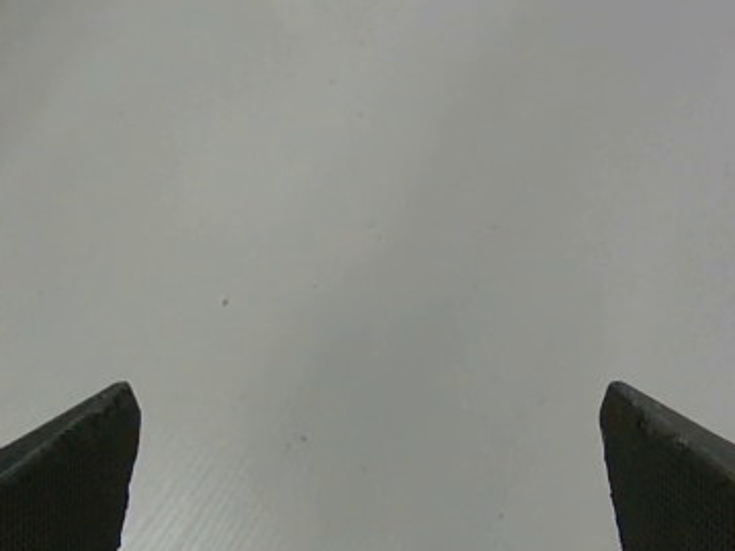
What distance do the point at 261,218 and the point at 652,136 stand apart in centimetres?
22.2

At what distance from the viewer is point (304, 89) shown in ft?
1.540

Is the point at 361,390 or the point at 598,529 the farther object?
the point at 361,390

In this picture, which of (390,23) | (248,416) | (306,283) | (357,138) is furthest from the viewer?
(390,23)

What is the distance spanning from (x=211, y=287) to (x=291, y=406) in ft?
0.254

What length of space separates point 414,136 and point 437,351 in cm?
13.0

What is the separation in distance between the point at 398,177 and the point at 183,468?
18.9 centimetres

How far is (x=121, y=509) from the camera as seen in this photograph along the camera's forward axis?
14.0 cm

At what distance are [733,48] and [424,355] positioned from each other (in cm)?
27.1

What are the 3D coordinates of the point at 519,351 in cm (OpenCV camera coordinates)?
(7.4, 3.7, 39.2)

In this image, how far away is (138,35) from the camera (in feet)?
1.615

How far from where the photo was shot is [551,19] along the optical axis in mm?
489

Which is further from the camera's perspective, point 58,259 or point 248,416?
point 58,259

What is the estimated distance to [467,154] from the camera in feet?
1.462

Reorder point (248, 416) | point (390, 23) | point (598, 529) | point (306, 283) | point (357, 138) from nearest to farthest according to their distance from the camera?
1. point (598, 529)
2. point (248, 416)
3. point (306, 283)
4. point (357, 138)
5. point (390, 23)

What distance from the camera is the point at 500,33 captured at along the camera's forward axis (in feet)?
1.591

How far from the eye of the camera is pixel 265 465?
370 millimetres

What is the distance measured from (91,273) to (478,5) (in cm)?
28.0

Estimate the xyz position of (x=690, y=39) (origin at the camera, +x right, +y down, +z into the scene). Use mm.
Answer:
(194, -141, 479)

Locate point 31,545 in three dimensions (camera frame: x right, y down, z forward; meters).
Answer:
(-0.043, 0.035, 0.102)

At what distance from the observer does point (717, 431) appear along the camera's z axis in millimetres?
371

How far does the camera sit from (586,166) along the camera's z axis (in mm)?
439
